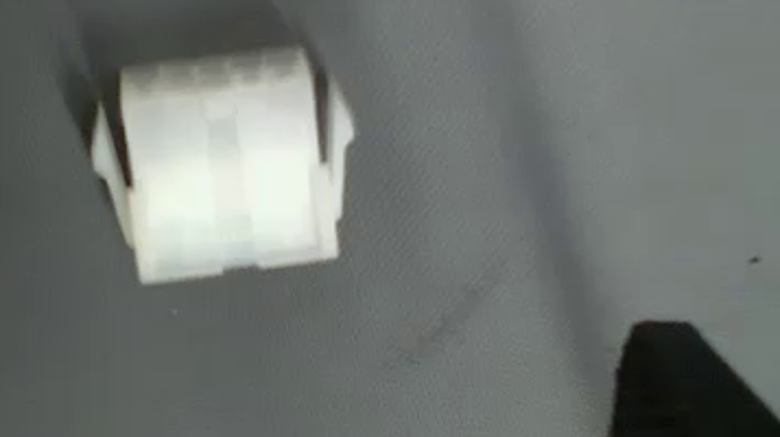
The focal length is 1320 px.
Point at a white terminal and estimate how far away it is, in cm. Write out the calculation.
Position in the image: (232, 182)
Endpoints: (104, 180), (346, 149)
Apparent size = √((346 - 104)² + (180 - 149)²) = 244 px
Actual size ≈ 3.1 cm
Depth = focal length × actual size / apparent size = 1320 × 3.1 / 244 = 16.8 cm
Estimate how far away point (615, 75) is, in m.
0.169
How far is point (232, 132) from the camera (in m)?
0.160
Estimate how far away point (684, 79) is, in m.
0.170
